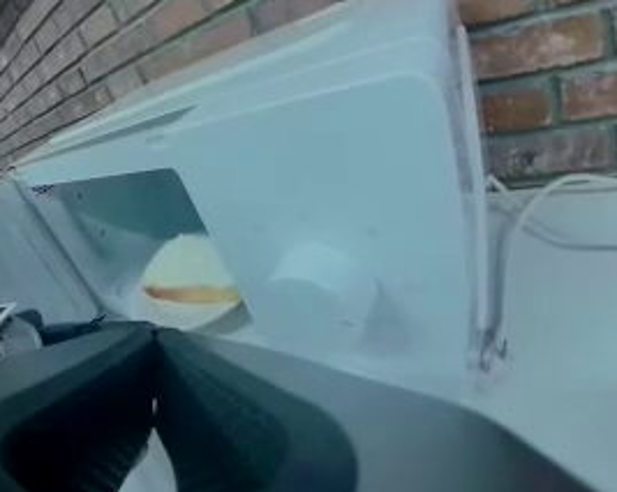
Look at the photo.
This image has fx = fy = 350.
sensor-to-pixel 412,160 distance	9.2 cm
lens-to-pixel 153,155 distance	17.6 cm
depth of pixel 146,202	49.6 cm
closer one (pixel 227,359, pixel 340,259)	pixel 227,359
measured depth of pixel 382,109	8.6 cm
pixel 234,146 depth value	11.1 cm
